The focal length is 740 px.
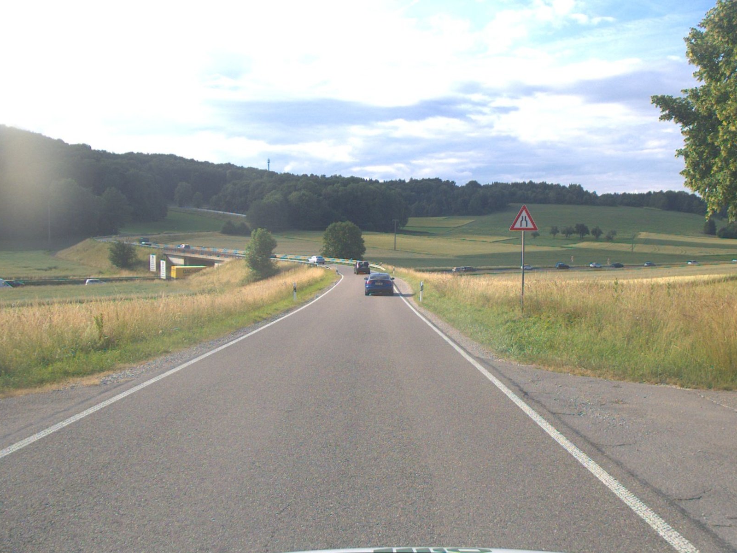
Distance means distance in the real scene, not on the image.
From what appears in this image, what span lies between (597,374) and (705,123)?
979 cm

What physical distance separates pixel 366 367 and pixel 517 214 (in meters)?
11.0

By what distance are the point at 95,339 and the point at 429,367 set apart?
22.6ft

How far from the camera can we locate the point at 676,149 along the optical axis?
2037 cm

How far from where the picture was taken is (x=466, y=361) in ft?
43.0

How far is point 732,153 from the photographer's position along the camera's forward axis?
18370 mm

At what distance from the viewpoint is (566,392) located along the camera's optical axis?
9818mm

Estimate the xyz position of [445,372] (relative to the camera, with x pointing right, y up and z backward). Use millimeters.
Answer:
(1204, -1431, -11633)

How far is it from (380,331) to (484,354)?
508 cm

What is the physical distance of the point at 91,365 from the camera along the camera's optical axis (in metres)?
12.1

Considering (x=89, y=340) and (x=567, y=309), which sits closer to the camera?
(x=89, y=340)

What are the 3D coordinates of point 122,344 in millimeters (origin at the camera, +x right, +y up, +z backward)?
(-4622, -1219, -14153)

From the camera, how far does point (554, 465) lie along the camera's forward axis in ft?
19.6

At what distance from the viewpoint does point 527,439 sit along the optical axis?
698cm

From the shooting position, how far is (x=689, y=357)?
1125 cm

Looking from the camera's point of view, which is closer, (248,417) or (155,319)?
(248,417)

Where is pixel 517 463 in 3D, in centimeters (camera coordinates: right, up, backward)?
(120, -144, -598)

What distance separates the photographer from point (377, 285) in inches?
1802

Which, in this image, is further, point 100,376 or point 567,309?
point 567,309

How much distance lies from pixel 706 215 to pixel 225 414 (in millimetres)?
15580

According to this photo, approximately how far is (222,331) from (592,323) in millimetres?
9592

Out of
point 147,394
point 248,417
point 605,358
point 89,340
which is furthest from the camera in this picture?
point 89,340

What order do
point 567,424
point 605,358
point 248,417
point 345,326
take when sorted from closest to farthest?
point 567,424 < point 248,417 < point 605,358 < point 345,326
